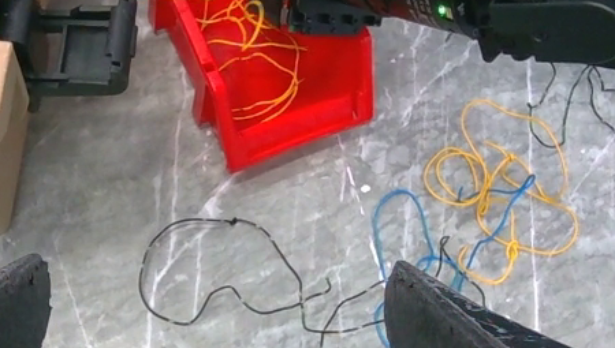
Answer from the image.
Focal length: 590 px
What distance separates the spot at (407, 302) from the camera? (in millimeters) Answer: 130 mm
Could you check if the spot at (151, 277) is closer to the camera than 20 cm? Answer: No
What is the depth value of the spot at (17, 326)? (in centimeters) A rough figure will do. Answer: 12 cm
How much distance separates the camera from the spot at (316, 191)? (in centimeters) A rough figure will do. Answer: 45 cm
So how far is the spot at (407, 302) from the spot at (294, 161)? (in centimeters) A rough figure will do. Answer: 33 cm
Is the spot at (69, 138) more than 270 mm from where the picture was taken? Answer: Yes
